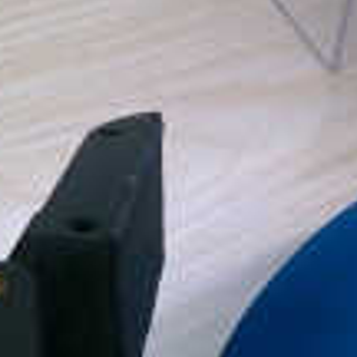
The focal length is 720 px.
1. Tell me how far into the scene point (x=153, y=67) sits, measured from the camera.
213mm
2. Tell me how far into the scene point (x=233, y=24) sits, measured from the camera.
223mm
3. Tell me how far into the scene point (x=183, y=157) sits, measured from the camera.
195mm
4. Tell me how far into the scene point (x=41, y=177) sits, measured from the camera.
191mm
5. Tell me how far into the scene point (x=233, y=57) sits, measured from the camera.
215mm
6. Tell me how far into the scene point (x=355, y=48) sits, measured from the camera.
206mm
